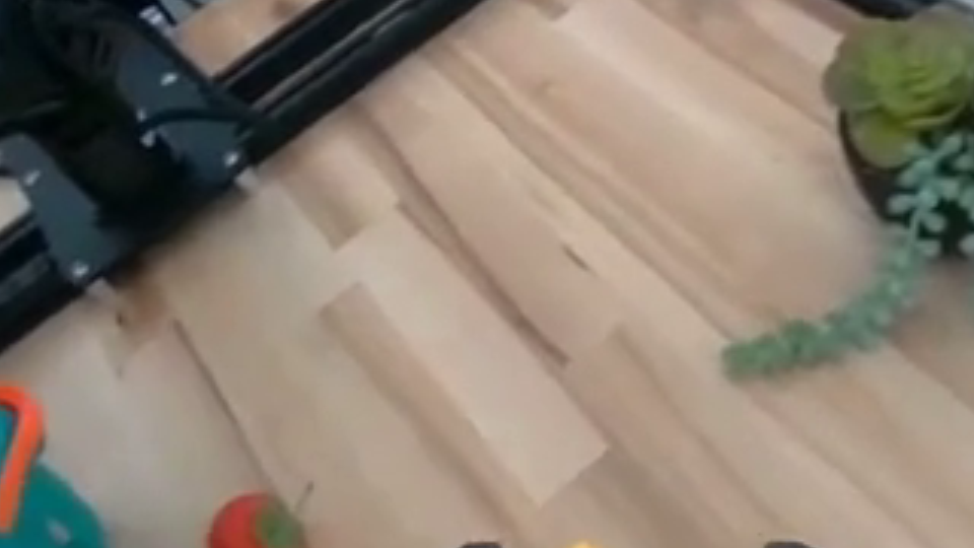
Prompt: 9 cm of clearance, enough for the leafy plant at (902,74)?
Response: yes

Prompt: please estimate depth for the leafy plant at (902,74)
Roughly is fine. Reply in plain English.
Response: Estimated at 39 cm.

